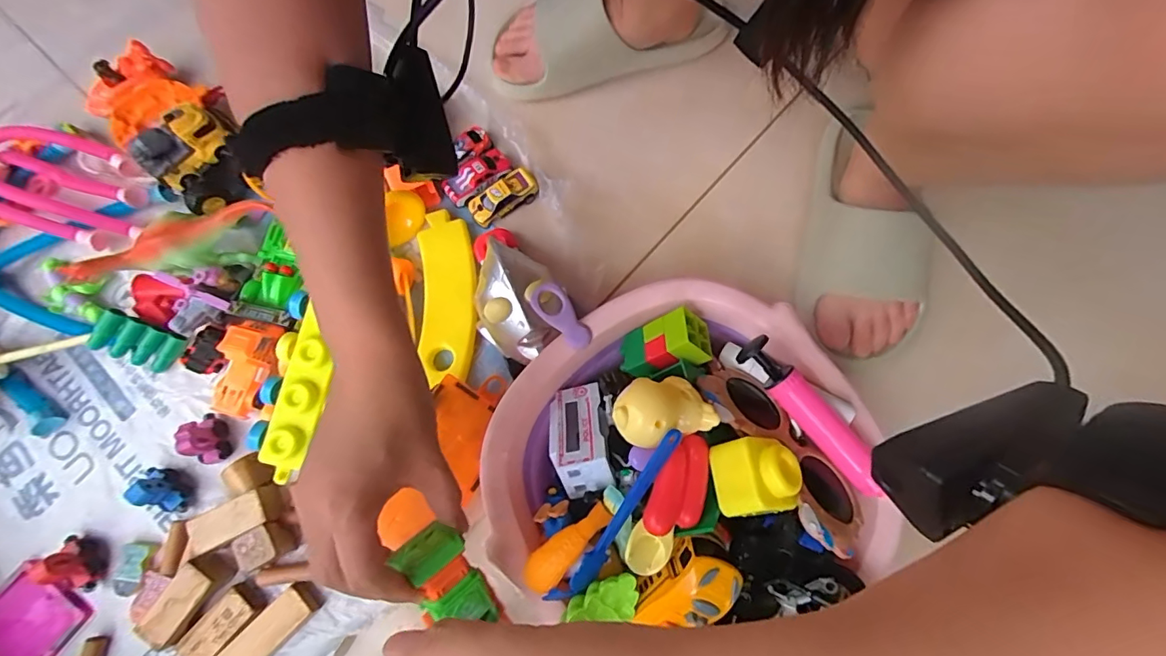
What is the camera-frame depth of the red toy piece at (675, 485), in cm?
31.6
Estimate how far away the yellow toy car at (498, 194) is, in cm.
48.7
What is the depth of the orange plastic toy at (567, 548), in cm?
31.7
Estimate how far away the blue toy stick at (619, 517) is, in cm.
31.4
